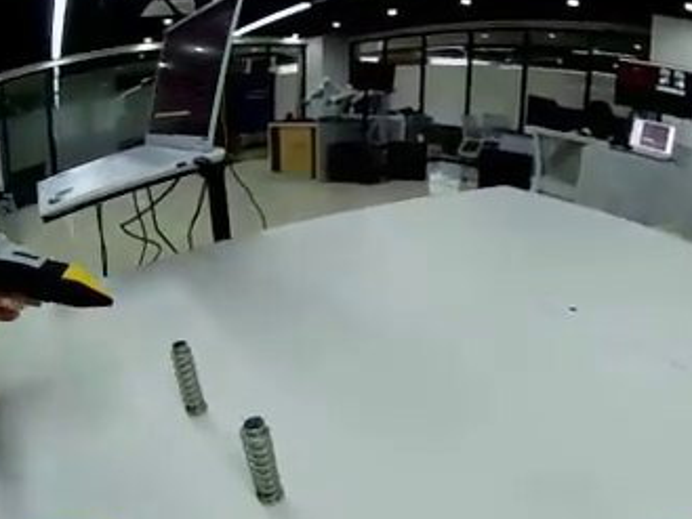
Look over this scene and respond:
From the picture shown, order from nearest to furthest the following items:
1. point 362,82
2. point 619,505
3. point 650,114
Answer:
point 619,505, point 650,114, point 362,82

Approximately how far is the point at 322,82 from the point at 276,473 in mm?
5980

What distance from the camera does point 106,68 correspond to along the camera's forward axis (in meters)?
5.12

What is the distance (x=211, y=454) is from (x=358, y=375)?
0.14m

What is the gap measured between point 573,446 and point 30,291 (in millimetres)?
425

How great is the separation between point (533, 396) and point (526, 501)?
111mm

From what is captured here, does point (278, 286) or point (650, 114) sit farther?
point (650, 114)

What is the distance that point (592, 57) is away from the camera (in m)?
4.64

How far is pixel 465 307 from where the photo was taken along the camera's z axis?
46.5 cm

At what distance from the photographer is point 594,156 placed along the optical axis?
1.14 metres

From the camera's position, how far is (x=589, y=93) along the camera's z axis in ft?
15.63

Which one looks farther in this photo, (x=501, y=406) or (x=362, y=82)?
(x=362, y=82)

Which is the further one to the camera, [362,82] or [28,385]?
[362,82]

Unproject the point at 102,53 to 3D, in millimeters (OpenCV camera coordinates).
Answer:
(-3327, -2996, 5013)

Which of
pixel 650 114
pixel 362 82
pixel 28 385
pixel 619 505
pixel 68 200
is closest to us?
pixel 619 505

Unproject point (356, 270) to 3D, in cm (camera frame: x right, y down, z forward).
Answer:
(1.3, 1.3, 57.1)

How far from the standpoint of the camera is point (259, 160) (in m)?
6.18

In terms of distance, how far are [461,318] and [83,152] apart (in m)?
6.21

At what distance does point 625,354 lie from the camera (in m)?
0.37

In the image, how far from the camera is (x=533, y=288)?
0.52 metres

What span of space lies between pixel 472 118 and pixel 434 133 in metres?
0.56

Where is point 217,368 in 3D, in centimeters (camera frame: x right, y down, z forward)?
(-11.2, 9.1, 36.5)

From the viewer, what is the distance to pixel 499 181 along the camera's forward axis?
15.024 feet
